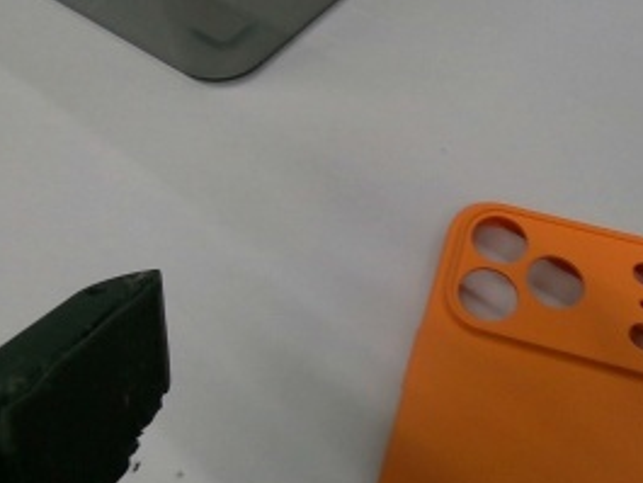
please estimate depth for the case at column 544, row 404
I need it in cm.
13.2 cm

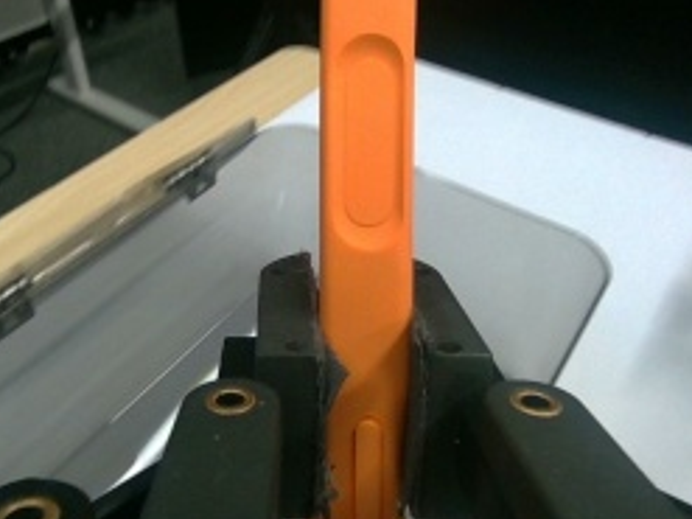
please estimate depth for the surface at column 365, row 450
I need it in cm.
8.5 cm

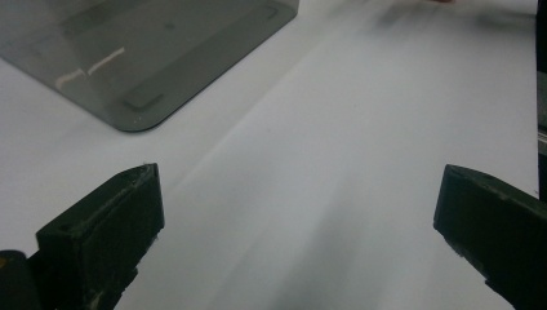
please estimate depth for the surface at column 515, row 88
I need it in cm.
25.1 cm

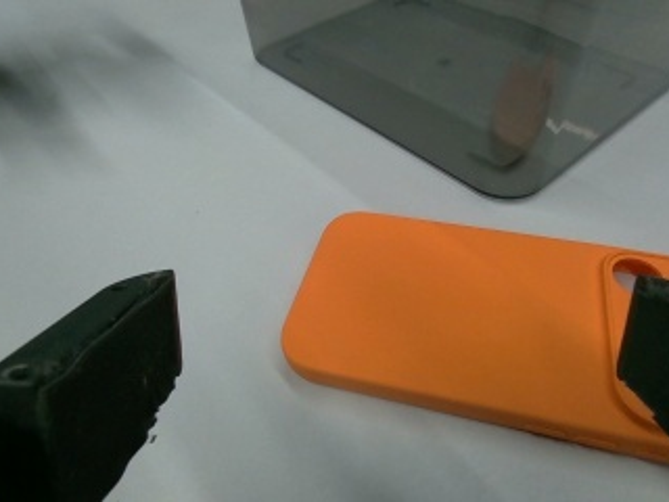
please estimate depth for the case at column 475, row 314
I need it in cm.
15.2 cm

